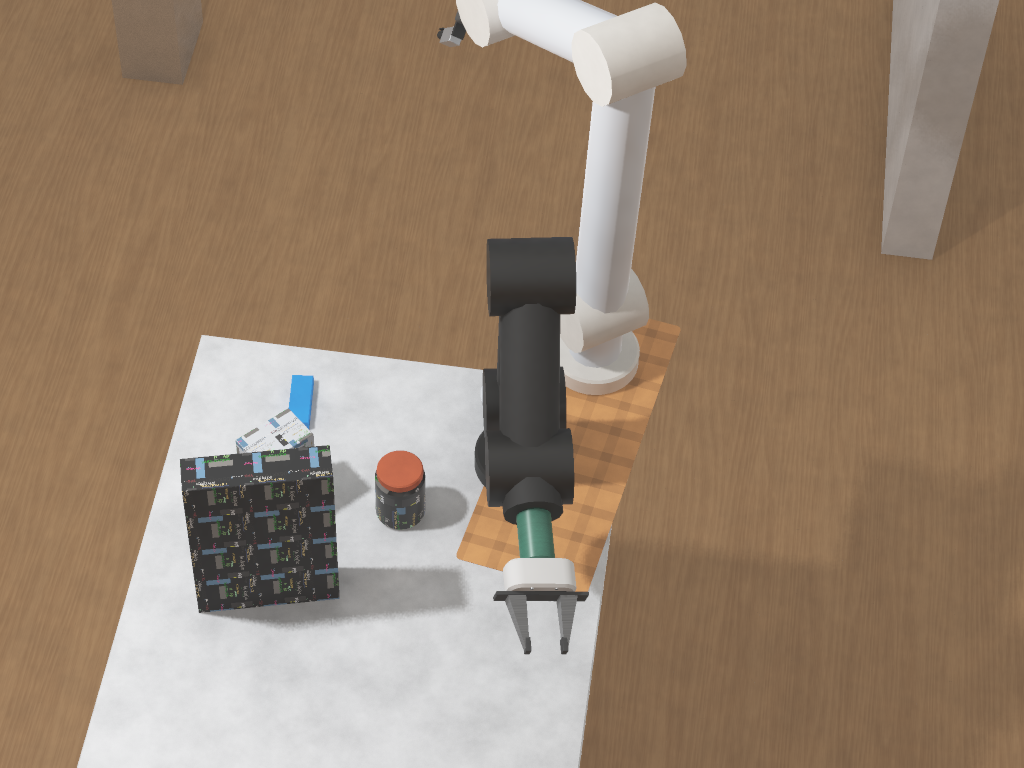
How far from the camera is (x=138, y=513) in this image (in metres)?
4.492

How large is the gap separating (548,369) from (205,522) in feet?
1.674

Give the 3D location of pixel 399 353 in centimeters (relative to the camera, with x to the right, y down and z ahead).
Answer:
(-23.3, -6.3, 476.4)

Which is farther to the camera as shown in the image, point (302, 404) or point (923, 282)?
point (923, 282)

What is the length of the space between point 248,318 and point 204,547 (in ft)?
5.545

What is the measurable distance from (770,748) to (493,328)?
111.6 centimetres

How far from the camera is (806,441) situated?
4652 millimetres

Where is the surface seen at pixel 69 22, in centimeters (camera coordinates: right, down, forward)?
(-103.2, -84.3, 535.7)

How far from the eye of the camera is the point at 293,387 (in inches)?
138.87

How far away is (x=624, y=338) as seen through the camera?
11.766 ft

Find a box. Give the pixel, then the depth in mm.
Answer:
(261, 527), 3147 mm

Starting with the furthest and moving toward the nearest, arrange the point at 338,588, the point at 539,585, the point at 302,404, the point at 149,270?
the point at 149,270 → the point at 302,404 → the point at 338,588 → the point at 539,585

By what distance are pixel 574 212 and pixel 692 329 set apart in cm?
40.8

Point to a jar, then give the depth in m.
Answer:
(400, 490), 3.312 m

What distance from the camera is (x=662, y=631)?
4.358 m

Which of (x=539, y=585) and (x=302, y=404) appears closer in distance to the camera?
(x=539, y=585)

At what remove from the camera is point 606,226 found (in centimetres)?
328.8

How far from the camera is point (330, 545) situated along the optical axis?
3.203 metres

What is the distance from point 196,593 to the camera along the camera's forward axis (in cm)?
325.0
